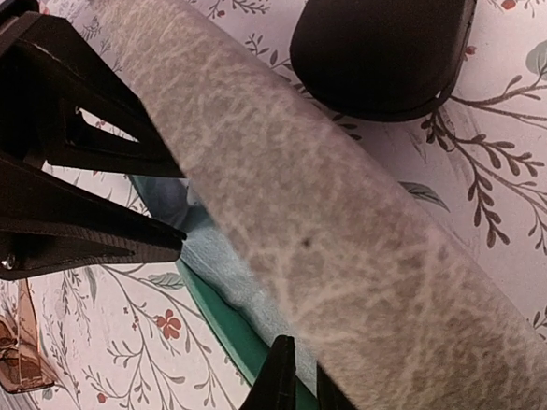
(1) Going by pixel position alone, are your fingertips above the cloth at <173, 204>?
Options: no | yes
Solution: no
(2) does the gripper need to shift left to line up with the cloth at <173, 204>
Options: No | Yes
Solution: Yes
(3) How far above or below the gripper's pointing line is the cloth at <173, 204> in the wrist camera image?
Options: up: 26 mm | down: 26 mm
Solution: up: 26 mm
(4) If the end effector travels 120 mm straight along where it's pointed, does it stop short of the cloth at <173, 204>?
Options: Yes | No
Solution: No
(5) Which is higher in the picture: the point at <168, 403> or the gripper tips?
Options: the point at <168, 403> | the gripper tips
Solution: the gripper tips
